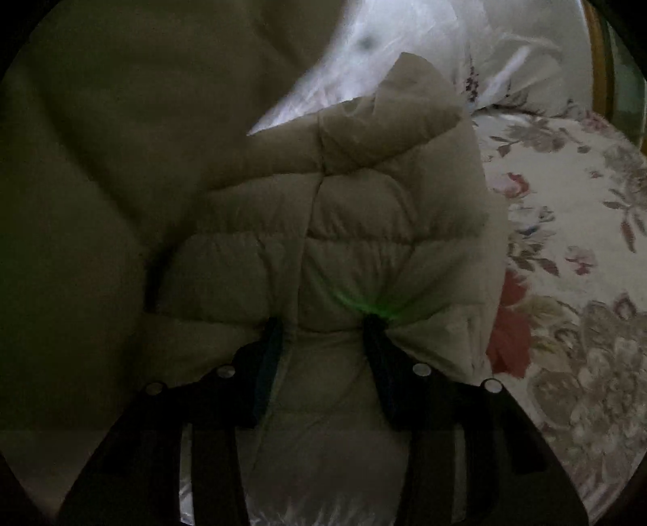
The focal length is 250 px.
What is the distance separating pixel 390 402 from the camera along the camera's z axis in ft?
0.22

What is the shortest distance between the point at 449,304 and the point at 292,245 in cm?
7.3

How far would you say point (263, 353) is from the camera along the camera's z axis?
0.09 metres

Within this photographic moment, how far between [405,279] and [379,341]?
29mm

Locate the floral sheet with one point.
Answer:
(566,283)

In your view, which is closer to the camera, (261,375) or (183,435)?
(183,435)

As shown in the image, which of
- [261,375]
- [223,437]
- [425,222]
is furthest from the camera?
[425,222]

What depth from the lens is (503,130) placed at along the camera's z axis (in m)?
0.20

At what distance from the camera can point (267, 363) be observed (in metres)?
0.09

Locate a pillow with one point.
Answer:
[506,69]

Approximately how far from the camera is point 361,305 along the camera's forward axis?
0.356 feet

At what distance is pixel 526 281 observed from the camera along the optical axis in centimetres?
11.3

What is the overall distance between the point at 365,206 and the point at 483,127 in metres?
0.25

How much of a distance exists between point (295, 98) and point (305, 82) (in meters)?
0.03

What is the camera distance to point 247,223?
0.11 metres

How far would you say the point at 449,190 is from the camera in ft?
0.32

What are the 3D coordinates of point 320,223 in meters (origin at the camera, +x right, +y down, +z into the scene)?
(-0.001, -0.018, 0.111)

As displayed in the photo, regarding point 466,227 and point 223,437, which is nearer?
point 223,437

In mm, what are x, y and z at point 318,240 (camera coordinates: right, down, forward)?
(-3, -11, 112)
